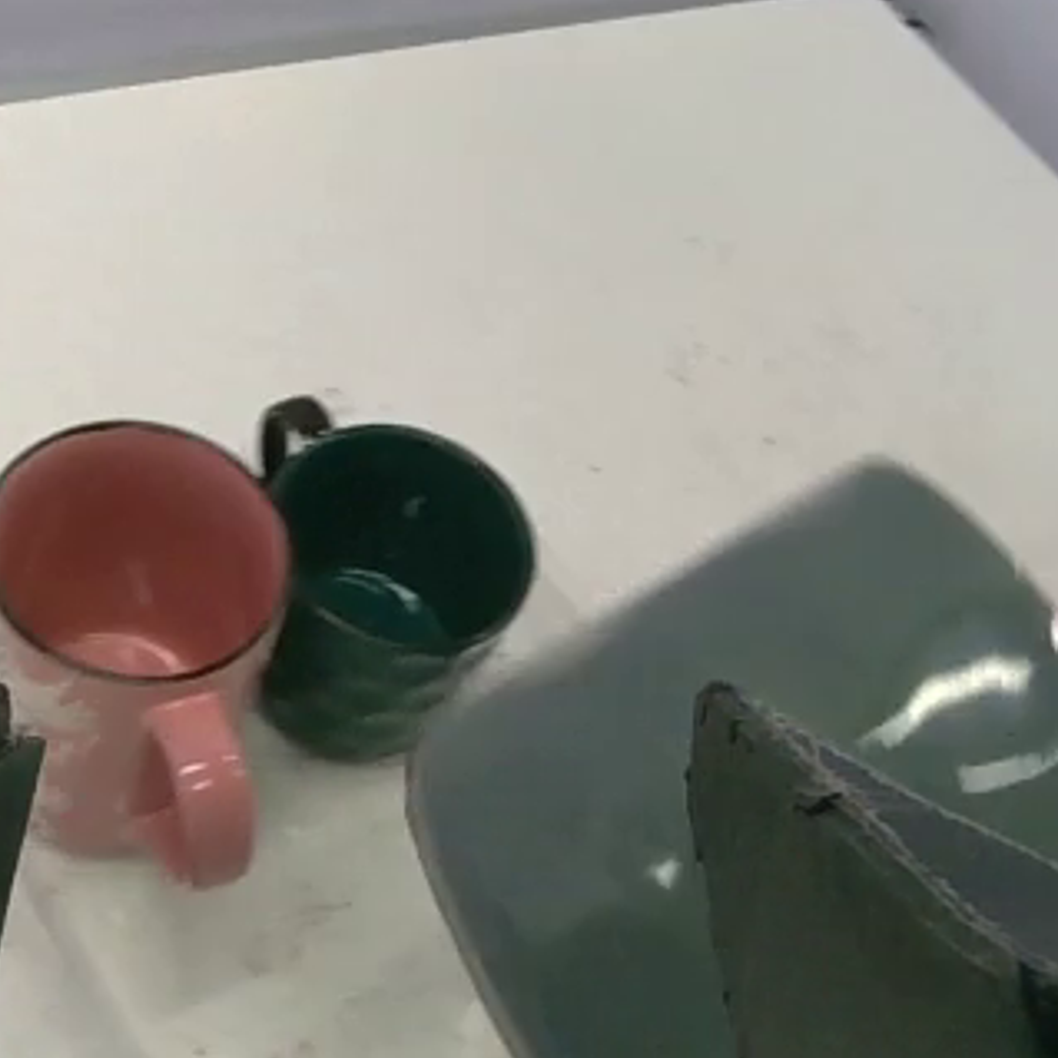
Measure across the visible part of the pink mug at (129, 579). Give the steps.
Real span ≈ 13.4 cm
Edge pixels: (93, 849), (150, 425)
Span in the image = sqrt((150 - 93)^2 + (849 - 425)^2) = 428 px
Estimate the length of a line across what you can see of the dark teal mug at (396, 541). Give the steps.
Real span ≈ 11.0 cm
Edge pixels: (395, 424), (399, 749)
Span in the image = sqrt((399 - 395)^2 + (749 - 424)^2) = 325 px
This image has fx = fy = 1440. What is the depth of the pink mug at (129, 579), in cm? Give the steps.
Depth = focal length * real span / span in the image = 1440 * 13.4 / 428 = 45.1 cm
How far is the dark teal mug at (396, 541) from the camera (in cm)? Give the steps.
Depth = focal length * real span / span in the image = 1440 * 11.0 / 325 = 48.7 cm
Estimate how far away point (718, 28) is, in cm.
84.4
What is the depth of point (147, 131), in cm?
67.2
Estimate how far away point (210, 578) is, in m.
0.444
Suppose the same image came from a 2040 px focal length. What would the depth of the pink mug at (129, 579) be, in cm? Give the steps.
Depth = focal length * real span / span in the image = 2040 * 13.4 / 428 = 63.9 cm
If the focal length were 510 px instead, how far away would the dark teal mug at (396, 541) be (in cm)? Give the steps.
Depth = focal length * real span / span in the image = 510 * 11.0 / 325 = 17.3 cm
